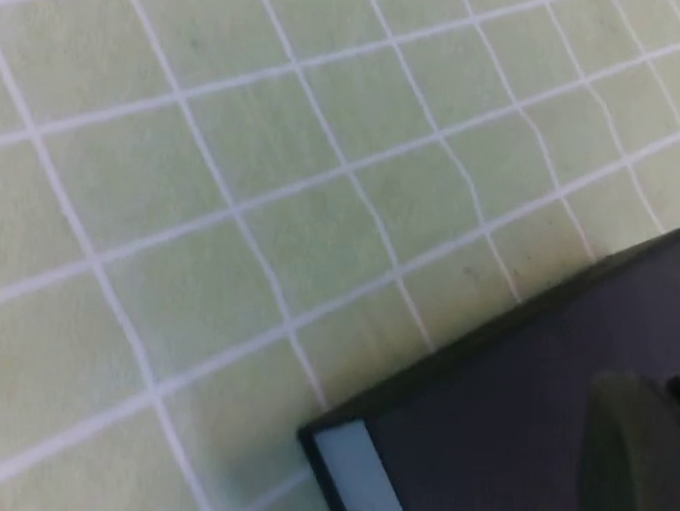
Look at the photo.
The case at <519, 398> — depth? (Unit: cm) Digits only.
24.5
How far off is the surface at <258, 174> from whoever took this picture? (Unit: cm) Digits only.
26.9
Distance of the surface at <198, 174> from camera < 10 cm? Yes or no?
No
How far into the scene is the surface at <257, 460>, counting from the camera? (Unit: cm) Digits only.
23.9
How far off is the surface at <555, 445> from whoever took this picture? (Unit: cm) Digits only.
24.6
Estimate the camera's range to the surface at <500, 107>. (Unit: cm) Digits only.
33.7
